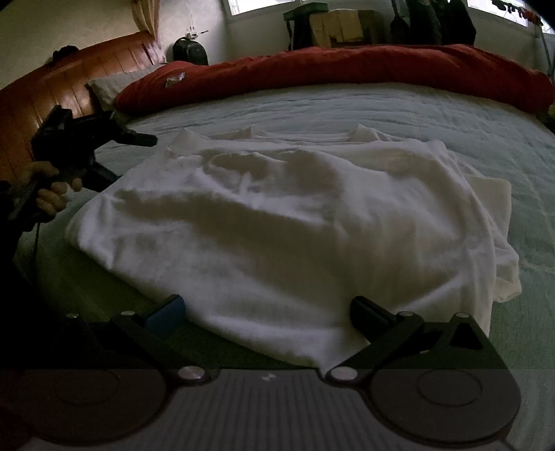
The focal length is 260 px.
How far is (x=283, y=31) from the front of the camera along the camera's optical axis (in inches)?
78.37

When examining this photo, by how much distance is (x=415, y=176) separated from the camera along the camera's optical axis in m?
0.18

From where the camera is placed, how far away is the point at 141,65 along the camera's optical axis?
144.4 cm

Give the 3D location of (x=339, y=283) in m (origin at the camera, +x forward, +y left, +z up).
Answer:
(0.146, -0.041, -0.026)

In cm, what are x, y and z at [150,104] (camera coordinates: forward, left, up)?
(100.3, 54.6, 62.2)

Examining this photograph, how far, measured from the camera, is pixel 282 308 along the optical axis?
146 millimetres

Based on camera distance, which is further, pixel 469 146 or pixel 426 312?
pixel 469 146

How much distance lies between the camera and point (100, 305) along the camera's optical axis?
0.17 m

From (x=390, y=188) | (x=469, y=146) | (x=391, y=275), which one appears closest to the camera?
(x=391, y=275)

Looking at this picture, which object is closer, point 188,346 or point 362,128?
point 188,346

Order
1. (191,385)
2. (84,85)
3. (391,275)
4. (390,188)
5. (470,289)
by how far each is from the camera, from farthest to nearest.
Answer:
(84,85), (390,188), (391,275), (470,289), (191,385)

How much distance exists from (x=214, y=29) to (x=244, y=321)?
3.15 m

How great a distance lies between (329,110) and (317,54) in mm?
432

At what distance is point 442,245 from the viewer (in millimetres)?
135

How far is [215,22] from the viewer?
212.4cm

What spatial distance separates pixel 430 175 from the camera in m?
0.18

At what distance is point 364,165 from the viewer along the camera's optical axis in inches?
8.61

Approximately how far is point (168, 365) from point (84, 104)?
1.65 metres

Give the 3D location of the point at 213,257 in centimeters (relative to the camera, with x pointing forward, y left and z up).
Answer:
(18.3, 3.9, -1.3)

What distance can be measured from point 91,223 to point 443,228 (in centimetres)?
33.2

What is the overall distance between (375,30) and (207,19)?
71.53 inches

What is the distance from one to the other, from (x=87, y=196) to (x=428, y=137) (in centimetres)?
52.0

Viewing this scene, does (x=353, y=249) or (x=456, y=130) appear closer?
(x=353, y=249)
